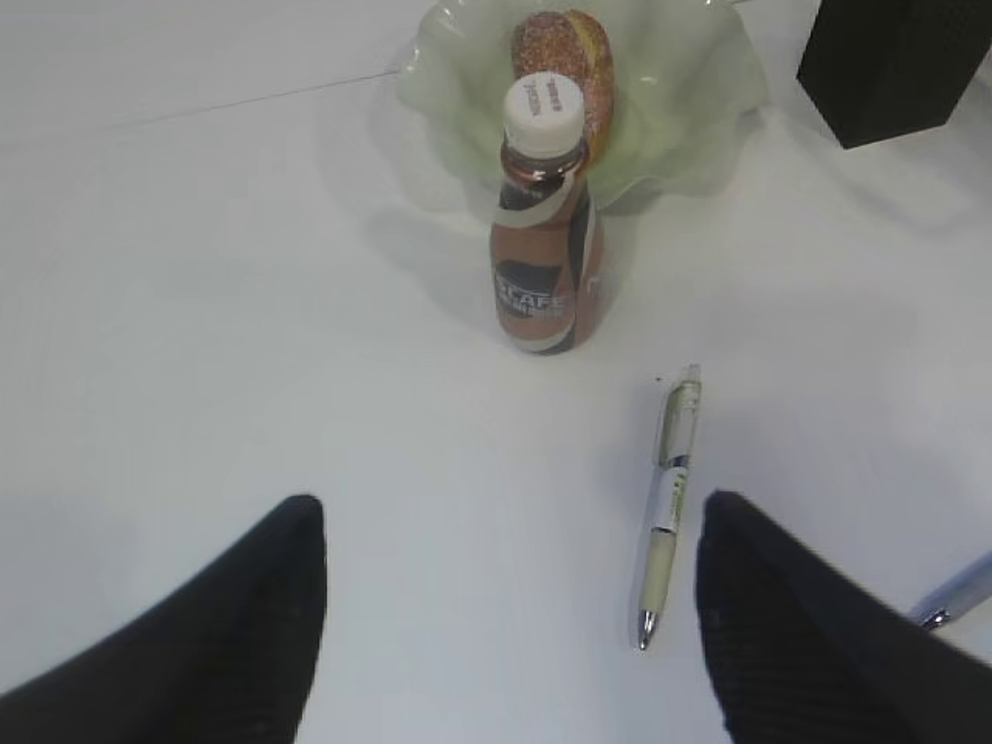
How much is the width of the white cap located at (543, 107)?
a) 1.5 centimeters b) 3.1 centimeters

b) 3.1 centimeters

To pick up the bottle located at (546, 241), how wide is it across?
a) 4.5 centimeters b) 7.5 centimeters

a) 4.5 centimeters

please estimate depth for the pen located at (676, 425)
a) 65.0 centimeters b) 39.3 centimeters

b) 39.3 centimeters

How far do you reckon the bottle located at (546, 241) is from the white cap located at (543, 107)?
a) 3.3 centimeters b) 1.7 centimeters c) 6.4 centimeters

c) 6.4 centimeters

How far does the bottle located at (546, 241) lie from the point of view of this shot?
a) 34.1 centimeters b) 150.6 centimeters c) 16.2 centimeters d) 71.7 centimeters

a) 34.1 centimeters

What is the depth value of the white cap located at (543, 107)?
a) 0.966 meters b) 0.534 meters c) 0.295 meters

c) 0.295 meters

